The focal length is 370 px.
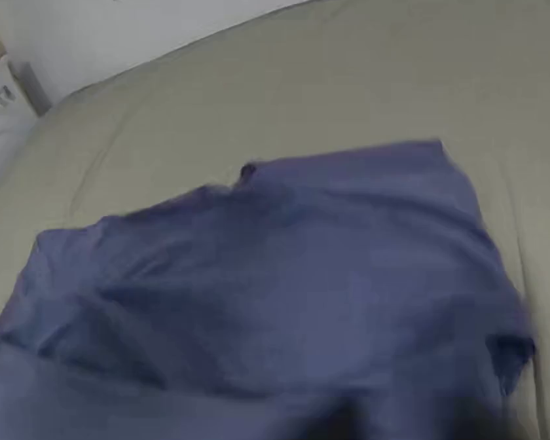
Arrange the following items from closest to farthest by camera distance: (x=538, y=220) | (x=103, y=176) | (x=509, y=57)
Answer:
(x=538, y=220) < (x=509, y=57) < (x=103, y=176)

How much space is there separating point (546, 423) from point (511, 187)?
179 mm

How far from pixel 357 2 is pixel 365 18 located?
0.436 ft

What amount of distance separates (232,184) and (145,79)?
20.52 inches

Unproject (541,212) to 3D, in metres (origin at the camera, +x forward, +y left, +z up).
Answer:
(0.218, -0.189, 0.007)

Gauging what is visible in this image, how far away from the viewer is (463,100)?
33.2cm

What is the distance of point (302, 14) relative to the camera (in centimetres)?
72.1

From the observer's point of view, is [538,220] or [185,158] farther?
[185,158]

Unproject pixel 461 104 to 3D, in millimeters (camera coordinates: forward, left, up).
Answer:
(328, -180, 120)

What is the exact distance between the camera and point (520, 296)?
184 mm

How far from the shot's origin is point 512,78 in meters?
0.331

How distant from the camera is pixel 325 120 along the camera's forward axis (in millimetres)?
387

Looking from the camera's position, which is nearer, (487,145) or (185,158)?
(487,145)

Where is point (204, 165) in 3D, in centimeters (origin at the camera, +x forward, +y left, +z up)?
(40.9, 7.9, 5.8)

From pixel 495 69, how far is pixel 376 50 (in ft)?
0.574

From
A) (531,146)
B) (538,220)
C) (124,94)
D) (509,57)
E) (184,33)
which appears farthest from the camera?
(184,33)

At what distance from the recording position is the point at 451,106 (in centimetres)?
33.2

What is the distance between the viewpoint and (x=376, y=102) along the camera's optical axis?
38.0 cm

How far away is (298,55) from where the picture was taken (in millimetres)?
544

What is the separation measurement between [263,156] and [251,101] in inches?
5.33

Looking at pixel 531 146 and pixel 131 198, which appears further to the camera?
pixel 131 198

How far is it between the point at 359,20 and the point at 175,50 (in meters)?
0.465

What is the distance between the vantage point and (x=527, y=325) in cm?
17.2
